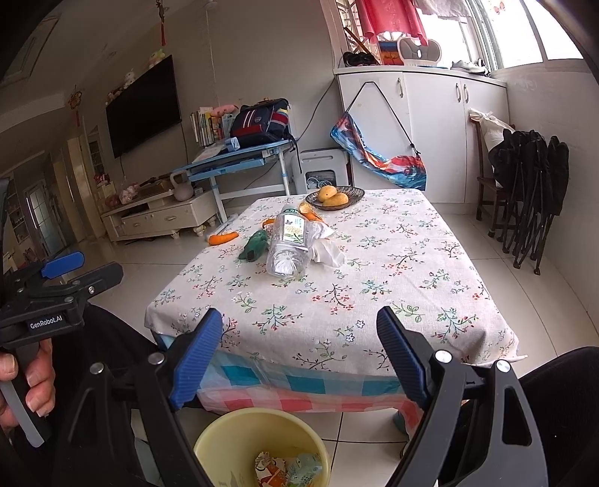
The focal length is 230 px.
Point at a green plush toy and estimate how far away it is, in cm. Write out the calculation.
Pixel: (257, 244)
Endpoints: (247, 261), (265, 230)
Size in the image = √((265 - 247)² + (261 - 230)²) = 36 px
Actual size ≈ 6.4 cm
Depth = focal length × actual size / size in the image = 230 × 6.4 / 36 = 40.9 cm
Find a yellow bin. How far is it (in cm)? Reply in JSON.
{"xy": [248, 430], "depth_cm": 32.2}
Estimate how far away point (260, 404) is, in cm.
36.5
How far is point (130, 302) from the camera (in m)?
1.105
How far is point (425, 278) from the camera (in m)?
0.264
